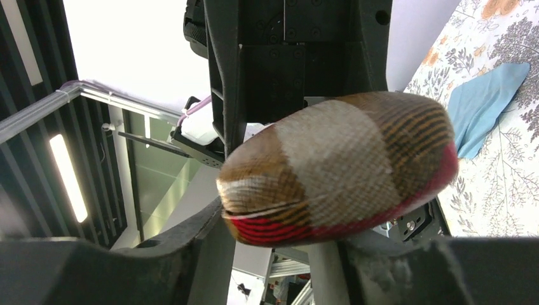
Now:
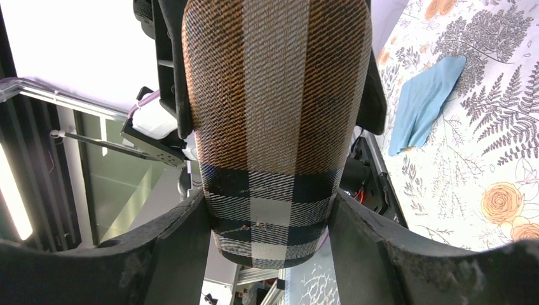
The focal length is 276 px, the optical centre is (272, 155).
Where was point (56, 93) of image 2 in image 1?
[110, 94]
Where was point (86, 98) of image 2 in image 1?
[136, 99]
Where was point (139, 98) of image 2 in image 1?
[187, 107]
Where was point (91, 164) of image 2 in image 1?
[136, 155]
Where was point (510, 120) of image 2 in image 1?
out of view
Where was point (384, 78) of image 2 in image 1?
[432, 81]
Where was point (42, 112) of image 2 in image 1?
[96, 109]
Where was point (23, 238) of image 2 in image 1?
[79, 221]
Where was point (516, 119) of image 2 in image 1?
out of view
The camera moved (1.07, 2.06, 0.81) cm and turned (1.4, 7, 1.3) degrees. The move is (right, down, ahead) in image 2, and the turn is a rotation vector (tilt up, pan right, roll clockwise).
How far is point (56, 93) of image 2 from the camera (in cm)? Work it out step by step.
Same point in image 1: (110, 94)
Lens distortion: small
Without the rotation = (110, 94) rotated by (-1.4, -7, -1.3) degrees = (60, 101)
Disparity in y = 101 - 93 = 8 px, too small to triangulate
Depth by eye ≈ 80.8 cm
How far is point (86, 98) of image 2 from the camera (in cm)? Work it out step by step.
Same point in image 1: (136, 99)
Lens distortion: small
Without the rotation = (136, 99) rotated by (-1.4, -7, -1.3) degrees = (91, 106)
Disparity in y = 106 - 98 = 8 px, too small to triangulate
Depth by eye ≈ 82.5 cm
